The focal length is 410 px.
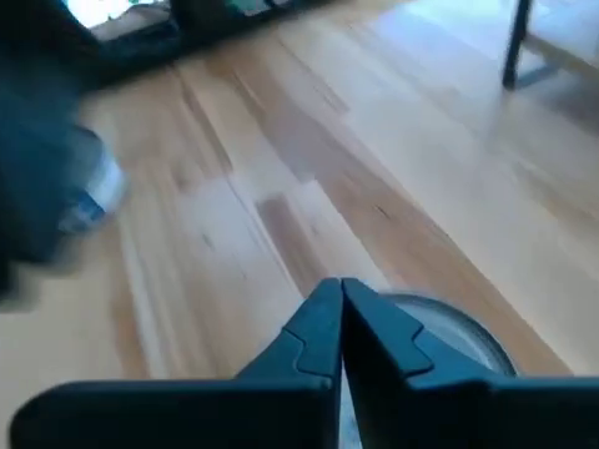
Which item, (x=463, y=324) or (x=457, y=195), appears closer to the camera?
(x=463, y=324)

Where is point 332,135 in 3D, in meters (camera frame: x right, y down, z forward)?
(0.024, -0.065, 0.293)

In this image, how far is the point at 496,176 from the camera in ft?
0.80

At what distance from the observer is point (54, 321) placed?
23.4 centimetres

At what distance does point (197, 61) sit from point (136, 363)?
296 millimetres

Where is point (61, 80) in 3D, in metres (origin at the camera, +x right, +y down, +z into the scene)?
(-0.069, -0.042, 0.119)

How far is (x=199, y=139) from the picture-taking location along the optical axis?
31.7 centimetres

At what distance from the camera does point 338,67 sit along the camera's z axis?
13.62 inches

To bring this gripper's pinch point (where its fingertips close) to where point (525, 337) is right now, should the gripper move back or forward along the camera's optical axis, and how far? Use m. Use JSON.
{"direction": "forward", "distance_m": 0.074}

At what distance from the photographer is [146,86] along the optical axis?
1.253 feet

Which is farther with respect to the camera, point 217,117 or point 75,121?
point 217,117

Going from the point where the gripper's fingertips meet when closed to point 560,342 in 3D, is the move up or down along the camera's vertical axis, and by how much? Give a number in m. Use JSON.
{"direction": "down", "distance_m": 0.034}

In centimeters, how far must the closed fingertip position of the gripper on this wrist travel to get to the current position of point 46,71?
10.4

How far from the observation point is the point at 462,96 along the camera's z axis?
0.29 m

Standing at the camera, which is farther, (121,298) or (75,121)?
(121,298)

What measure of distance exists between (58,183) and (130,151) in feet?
0.79

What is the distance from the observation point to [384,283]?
213mm

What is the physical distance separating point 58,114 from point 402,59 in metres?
0.29

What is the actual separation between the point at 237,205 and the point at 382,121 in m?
0.12

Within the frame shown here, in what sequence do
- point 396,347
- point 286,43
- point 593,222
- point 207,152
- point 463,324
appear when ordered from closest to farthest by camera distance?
point 396,347 < point 463,324 < point 593,222 < point 207,152 < point 286,43

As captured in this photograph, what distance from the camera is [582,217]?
21.6cm

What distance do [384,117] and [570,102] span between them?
12.5 centimetres

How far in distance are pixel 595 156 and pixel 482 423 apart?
0.876 feet

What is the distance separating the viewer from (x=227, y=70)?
1.228ft

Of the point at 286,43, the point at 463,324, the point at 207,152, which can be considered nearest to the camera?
the point at 463,324

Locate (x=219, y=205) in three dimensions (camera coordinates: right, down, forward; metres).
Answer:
(-0.053, -0.013, 0.269)

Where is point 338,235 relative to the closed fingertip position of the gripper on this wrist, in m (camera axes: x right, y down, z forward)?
(0.011, -0.013, 0.128)
